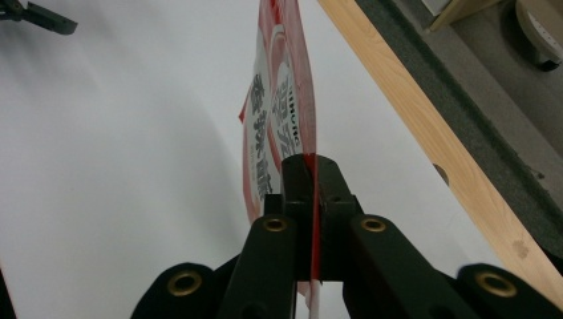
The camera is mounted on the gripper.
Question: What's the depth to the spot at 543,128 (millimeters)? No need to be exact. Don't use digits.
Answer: one thousand three hundred two millimetres

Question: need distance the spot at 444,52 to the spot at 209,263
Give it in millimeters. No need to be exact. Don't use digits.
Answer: one thousand four hundred eighty-five millimetres

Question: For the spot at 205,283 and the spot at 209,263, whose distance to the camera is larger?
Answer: the spot at 209,263

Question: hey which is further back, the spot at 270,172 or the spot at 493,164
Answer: the spot at 493,164

